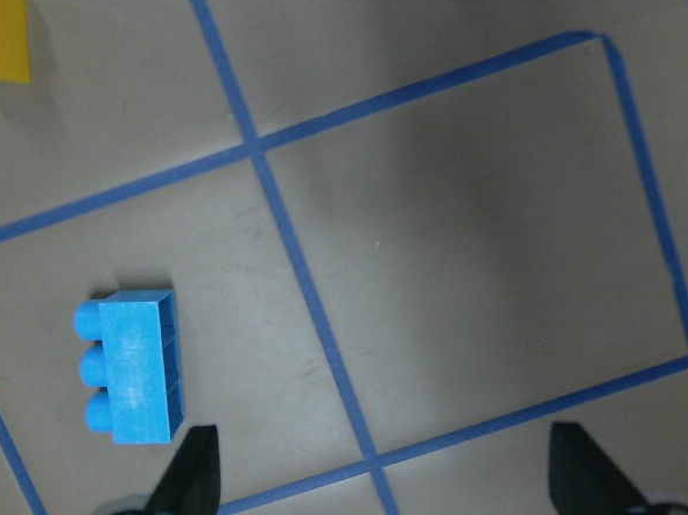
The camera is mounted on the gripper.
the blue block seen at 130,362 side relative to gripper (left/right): Left.
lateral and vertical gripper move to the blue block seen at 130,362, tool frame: 15 centimeters to the left and 4 centimeters down.
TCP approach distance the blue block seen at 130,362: 18 centimeters.
